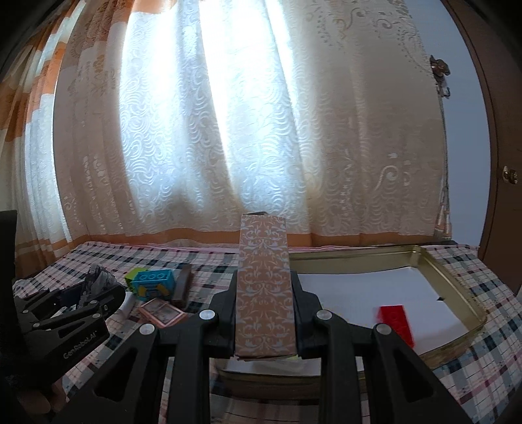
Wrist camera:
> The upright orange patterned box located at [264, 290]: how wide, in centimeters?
2.5
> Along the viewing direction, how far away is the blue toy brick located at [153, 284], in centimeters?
25.7
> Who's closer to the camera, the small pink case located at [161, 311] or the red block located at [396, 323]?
red block
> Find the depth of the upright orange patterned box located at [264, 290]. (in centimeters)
8.6
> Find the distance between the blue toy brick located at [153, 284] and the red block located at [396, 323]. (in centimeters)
32.1
